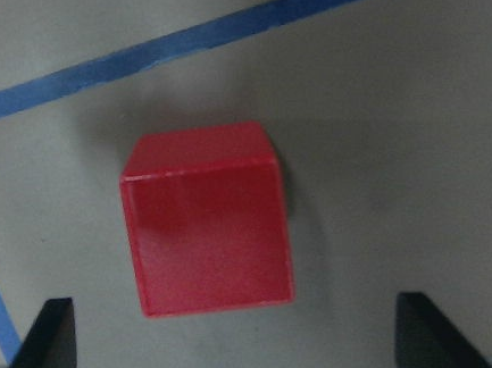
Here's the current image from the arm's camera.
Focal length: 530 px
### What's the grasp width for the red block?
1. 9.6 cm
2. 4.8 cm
2.

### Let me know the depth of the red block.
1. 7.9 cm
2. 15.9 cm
2.

